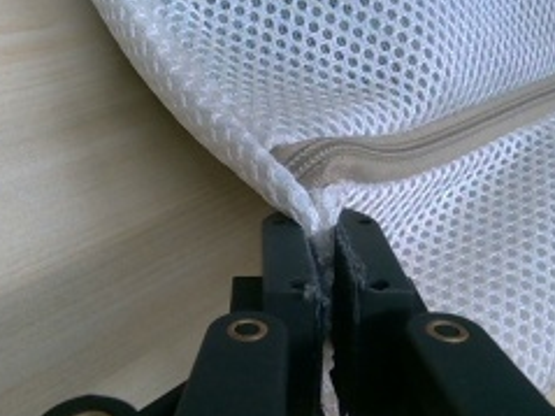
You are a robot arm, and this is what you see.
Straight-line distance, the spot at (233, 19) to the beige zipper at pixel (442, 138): 7.7 cm.
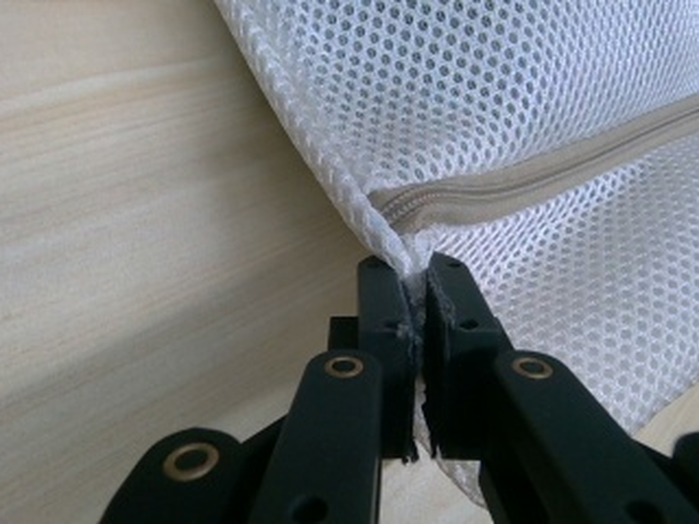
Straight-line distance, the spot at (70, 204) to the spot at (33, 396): 5.0 cm.
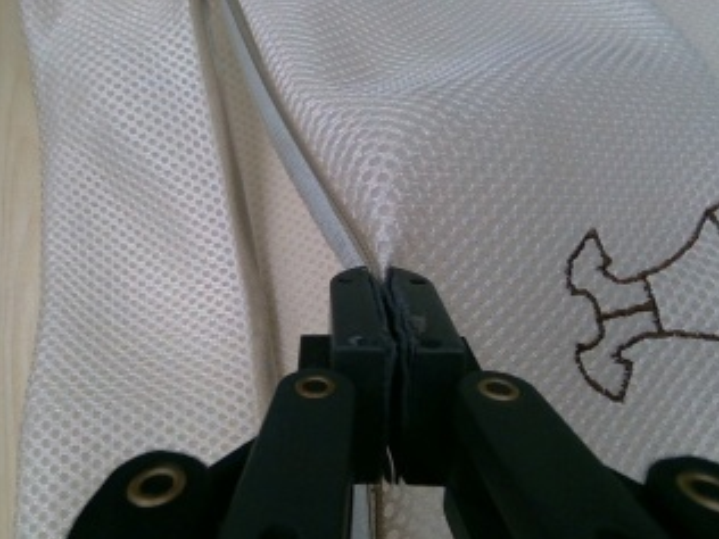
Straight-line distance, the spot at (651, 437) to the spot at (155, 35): 22.2 cm.
